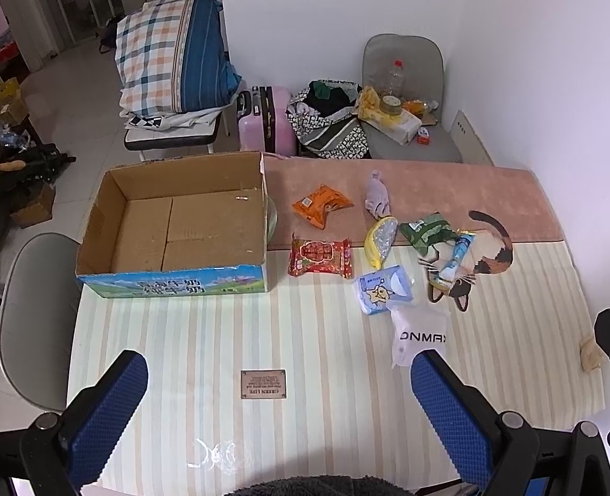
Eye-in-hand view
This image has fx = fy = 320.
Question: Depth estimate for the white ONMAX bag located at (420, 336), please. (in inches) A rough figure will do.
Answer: 20

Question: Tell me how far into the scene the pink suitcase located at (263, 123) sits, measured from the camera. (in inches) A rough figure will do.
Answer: 47

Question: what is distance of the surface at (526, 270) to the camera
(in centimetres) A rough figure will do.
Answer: 64

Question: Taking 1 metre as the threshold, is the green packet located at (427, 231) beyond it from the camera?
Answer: no

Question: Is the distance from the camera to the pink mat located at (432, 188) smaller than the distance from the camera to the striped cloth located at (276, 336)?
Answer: no

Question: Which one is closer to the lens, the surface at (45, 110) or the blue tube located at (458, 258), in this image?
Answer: blue tube located at (458, 258)

